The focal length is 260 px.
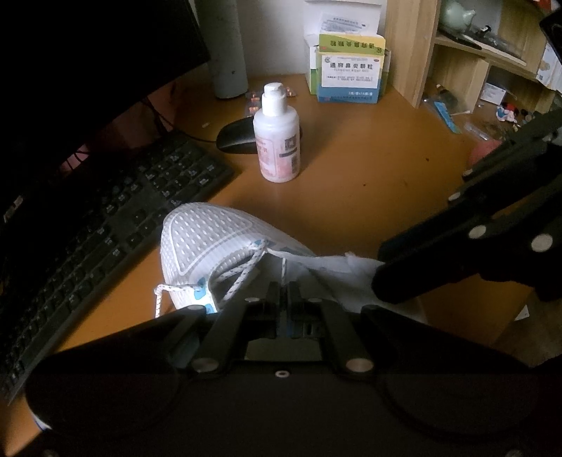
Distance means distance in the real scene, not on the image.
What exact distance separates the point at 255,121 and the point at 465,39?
0.41m

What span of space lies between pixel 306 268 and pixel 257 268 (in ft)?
0.10

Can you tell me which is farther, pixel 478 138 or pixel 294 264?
pixel 478 138

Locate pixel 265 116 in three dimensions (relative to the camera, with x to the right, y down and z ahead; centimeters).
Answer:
(-1.6, -10.2, 22.6)

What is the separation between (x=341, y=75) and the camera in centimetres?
33.7

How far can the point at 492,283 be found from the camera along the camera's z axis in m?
0.20

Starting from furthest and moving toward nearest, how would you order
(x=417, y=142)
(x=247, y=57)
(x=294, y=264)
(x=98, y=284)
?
(x=247, y=57) → (x=417, y=142) → (x=98, y=284) → (x=294, y=264)

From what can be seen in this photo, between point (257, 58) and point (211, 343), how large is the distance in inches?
20.14

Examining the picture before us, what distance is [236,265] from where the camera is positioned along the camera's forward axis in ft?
0.53

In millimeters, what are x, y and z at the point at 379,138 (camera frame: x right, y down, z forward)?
(132, -122, 326)

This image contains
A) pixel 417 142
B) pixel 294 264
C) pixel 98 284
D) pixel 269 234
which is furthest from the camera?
pixel 417 142

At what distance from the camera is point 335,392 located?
51 mm

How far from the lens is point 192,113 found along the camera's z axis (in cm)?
39.0

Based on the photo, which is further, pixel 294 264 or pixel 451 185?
pixel 451 185

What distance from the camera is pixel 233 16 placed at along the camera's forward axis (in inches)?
11.64

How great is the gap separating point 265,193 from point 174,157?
0.12 meters

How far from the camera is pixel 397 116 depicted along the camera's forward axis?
35.9cm

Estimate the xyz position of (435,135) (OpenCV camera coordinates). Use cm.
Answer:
(23.0, -14.0, 33.0)

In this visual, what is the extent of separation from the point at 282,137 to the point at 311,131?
0.12 metres

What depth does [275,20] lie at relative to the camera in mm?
367

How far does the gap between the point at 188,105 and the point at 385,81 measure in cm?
34.3

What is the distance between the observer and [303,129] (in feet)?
1.12

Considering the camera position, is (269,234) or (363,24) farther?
(363,24)
